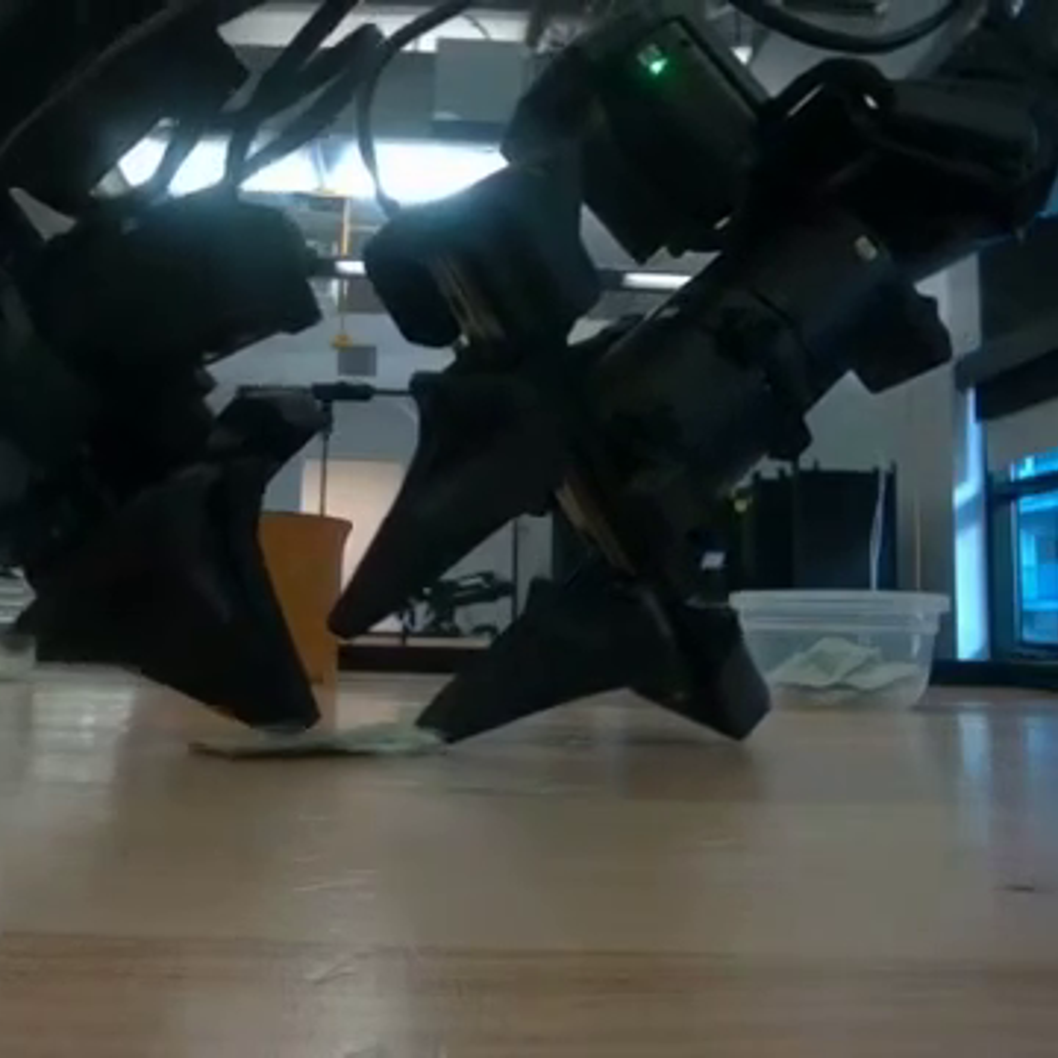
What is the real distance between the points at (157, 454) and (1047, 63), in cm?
30.7
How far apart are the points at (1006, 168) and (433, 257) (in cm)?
18.7
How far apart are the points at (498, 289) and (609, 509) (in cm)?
10.4
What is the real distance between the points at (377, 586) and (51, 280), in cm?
11.3
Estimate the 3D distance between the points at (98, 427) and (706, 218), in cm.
19.5
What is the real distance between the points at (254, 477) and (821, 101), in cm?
20.5
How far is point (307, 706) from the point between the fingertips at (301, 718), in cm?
0.6
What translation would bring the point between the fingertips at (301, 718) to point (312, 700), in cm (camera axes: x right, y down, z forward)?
0.3, -0.5, 0.0
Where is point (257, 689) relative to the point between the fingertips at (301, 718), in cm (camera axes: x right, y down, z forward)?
-1.1, -1.0, -0.8
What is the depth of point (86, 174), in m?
0.267
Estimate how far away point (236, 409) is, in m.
0.317
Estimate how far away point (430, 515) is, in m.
0.250
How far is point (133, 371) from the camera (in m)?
0.253
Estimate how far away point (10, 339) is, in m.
0.248
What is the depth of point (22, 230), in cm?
26.5
